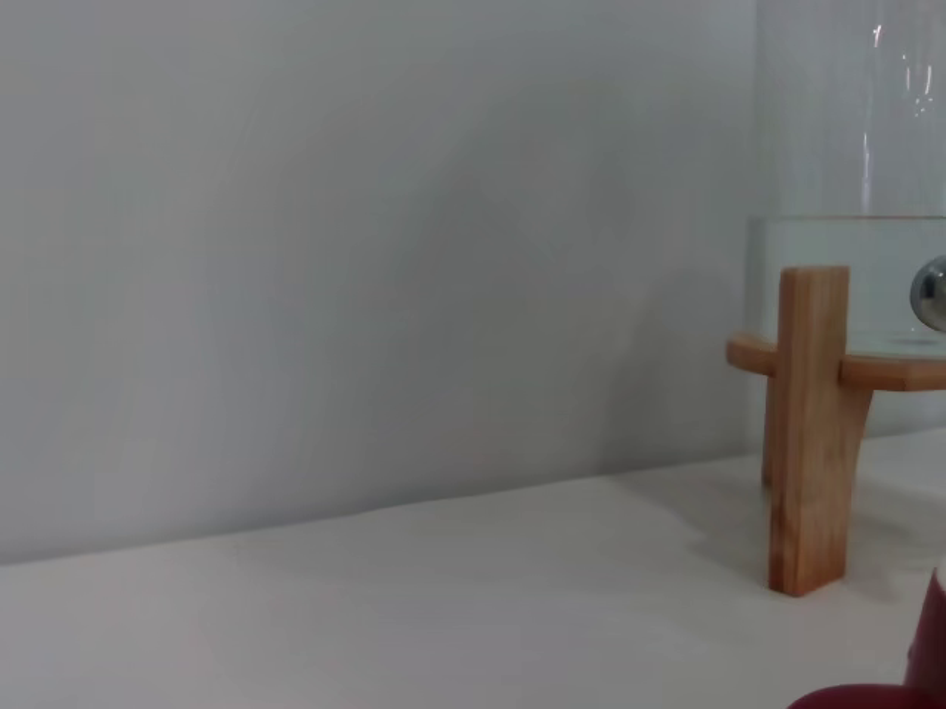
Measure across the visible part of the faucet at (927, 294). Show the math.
Actual size ≈ 2.6 cm
Edges: (927, 263), (927, 325)
Apparent size = 325 − 263 = 62 px
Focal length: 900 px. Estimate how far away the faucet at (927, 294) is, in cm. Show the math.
Distance from the camera = focal length × actual size / apparent size = 900 × 2.6 / 62 = 37.7 cm
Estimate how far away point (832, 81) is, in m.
0.420
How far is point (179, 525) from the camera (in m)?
0.466
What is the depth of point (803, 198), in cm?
42.4
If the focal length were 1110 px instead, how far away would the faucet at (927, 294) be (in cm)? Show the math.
Distance from the camera = focal length × actual size / apparent size = 1110 × 2.6 / 62 = 46.5 cm
